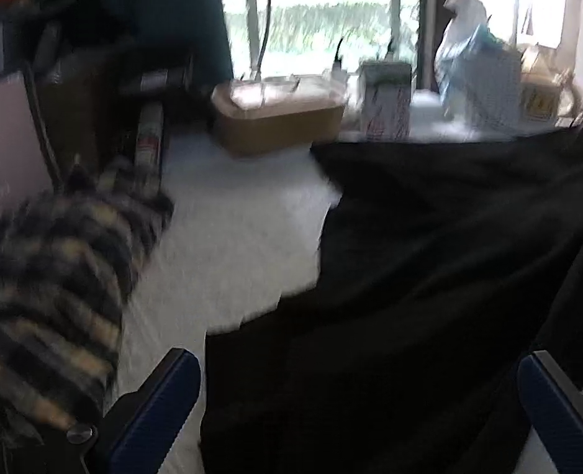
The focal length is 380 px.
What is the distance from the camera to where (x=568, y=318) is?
6.29 inches

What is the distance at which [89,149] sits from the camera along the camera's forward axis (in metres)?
0.41

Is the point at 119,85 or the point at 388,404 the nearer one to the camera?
the point at 388,404

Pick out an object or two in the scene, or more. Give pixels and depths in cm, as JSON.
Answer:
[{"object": "plaid garment", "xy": [40, 306], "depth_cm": 18.5}, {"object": "white table cover", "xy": [238, 232], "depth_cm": 30.6}]

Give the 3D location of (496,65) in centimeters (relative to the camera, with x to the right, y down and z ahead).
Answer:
(26.5, -23.6, 42.2)

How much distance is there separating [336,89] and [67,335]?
41.1 cm

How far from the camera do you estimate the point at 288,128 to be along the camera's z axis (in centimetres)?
42.3

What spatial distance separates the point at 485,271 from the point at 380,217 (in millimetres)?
105

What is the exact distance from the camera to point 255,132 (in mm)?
412

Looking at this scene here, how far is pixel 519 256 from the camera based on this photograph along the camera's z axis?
212 millimetres

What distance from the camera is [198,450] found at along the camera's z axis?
15.6 centimetres

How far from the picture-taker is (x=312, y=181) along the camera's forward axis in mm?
373

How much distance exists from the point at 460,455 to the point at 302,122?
37.6cm

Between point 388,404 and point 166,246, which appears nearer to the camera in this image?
point 388,404

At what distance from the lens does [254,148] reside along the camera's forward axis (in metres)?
0.43

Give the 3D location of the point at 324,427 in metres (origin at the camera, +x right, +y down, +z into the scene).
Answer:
(0.012, 0.083, 0.153)

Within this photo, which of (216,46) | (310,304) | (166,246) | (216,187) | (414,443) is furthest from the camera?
(216,46)

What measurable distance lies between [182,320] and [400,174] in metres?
0.22
